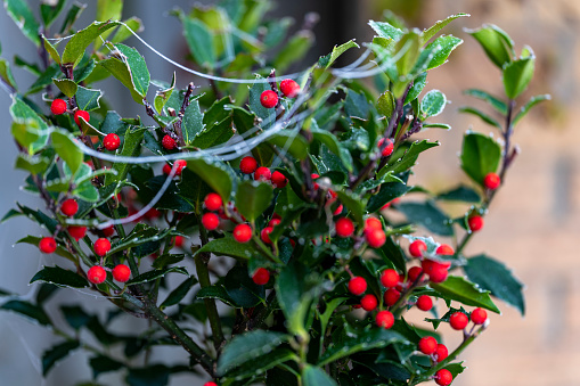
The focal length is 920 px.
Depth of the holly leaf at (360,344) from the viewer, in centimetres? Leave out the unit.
40.1
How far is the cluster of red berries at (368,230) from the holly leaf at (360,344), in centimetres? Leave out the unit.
5.1
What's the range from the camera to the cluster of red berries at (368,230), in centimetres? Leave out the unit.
41.2
